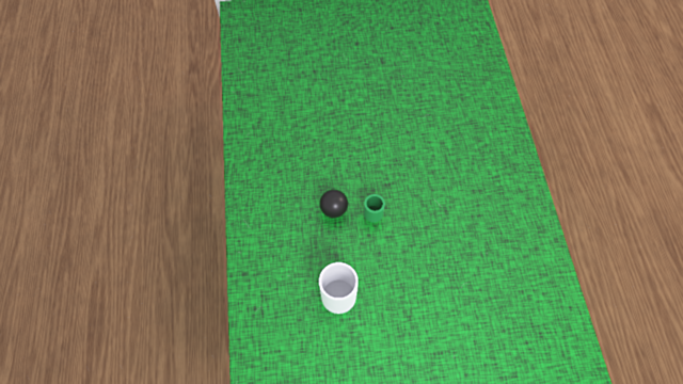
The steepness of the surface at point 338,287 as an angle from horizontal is 0°.
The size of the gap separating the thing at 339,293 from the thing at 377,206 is 13.1 centimeters.
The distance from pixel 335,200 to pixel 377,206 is 9.8 centimeters.
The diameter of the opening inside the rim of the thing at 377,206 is 3.2 centimeters.
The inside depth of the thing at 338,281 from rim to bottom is 8.7 centimeters.
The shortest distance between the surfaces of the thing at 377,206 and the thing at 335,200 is 3.1 centimeters.
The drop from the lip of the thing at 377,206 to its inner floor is 4.3 centimeters.
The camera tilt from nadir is 27°.
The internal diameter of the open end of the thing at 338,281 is 6.1 centimeters.
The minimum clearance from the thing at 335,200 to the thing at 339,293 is 11.8 centimeters.
